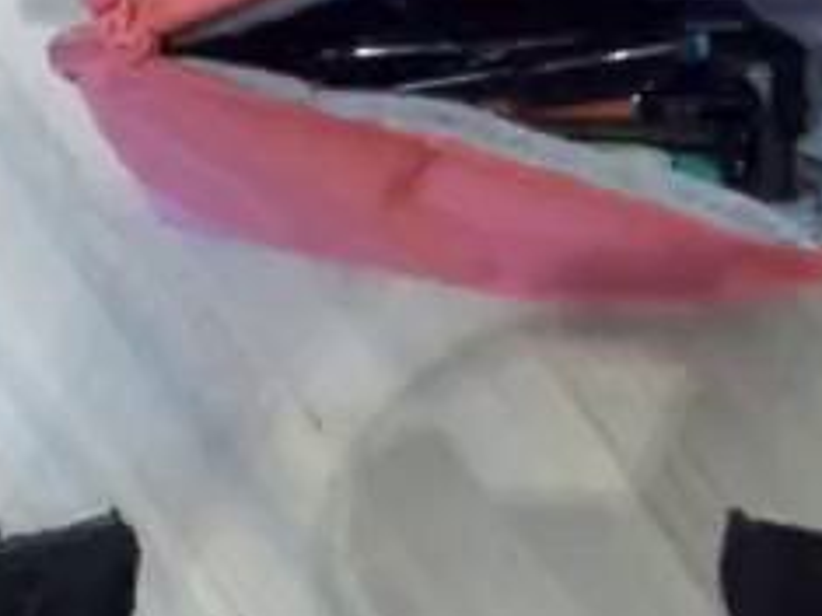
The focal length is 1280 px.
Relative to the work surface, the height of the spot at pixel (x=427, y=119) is 8.2 cm.
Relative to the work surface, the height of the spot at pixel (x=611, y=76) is 3.4 cm.
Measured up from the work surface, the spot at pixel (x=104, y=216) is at 0.0 cm.
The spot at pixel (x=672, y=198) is 8.4 cm above the work surface.
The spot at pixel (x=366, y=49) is 5.2 cm above the work surface.
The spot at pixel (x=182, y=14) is 9.8 cm above the work surface.
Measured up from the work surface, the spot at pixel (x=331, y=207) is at 6.4 cm.
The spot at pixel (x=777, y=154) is 2.6 cm above the work surface.
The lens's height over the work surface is 41.5 cm.
